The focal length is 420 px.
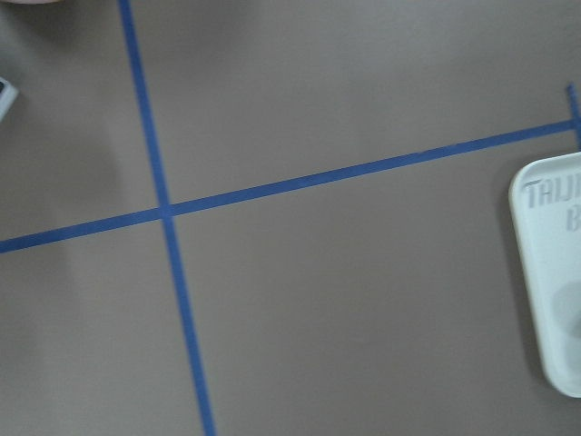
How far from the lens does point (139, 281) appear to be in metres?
0.343

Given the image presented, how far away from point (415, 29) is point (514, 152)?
0.506 feet

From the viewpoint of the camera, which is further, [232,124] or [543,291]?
[543,291]

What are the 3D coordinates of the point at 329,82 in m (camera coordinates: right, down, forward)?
(0.036, -0.126, 0.386)

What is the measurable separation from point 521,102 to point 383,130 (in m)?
0.152

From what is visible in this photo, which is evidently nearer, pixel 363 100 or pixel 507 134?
pixel 363 100

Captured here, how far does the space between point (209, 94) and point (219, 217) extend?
0.352 ft

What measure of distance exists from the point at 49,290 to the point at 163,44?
0.222 metres

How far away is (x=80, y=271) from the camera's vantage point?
33.6 centimetres

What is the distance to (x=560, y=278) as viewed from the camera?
41.7cm

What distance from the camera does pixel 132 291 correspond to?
1.121ft

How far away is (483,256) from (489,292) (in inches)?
1.37

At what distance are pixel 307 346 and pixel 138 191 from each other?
194 mm

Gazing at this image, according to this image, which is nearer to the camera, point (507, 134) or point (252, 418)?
point (252, 418)

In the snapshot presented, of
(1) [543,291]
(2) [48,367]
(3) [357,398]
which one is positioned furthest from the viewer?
(1) [543,291]

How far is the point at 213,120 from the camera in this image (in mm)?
363

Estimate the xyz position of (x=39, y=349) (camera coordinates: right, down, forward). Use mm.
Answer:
(-195, 100, 326)

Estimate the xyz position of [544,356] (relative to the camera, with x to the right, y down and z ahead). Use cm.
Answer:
(24.4, 13.1, 40.6)

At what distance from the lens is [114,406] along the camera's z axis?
334mm

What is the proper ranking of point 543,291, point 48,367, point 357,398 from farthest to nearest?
1. point 543,291
2. point 357,398
3. point 48,367

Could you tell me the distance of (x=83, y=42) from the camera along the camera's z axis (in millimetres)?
348

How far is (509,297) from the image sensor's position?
404 millimetres

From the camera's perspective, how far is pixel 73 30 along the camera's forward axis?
13.68 inches
